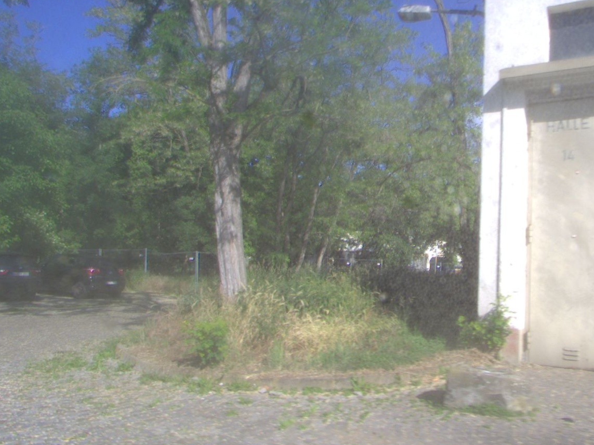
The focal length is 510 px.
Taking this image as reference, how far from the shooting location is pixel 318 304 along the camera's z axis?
8.65 m

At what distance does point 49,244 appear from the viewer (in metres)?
37.0

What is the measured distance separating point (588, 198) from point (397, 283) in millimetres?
4920

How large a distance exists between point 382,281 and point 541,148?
5.97m

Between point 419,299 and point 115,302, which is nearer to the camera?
point 419,299

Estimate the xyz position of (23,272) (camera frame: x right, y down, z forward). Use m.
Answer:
(-9.07, 1.65, 18.53)

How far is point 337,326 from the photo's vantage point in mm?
8148

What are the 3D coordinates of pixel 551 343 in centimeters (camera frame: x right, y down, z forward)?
(344, 157, 645)

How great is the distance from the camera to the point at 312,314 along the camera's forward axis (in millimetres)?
8551

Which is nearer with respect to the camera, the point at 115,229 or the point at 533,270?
the point at 533,270

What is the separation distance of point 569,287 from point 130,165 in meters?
48.7

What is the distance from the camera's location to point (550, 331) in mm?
6487

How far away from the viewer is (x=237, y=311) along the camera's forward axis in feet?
26.9

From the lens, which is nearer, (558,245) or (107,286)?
(558,245)

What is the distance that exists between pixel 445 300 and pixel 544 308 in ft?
13.3

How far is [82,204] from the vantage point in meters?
40.8

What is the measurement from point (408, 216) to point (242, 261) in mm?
32493

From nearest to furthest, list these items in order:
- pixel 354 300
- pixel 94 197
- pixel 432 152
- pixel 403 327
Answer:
pixel 403 327 < pixel 354 300 < pixel 432 152 < pixel 94 197

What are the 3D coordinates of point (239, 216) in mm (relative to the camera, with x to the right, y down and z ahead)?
(-1008, -92, 9477)

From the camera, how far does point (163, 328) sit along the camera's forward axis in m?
9.28

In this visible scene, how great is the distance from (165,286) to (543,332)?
72.6 ft

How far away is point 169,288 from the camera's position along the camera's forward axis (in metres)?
25.7

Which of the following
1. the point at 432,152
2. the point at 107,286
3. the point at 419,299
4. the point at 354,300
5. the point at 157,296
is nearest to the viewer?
the point at 354,300
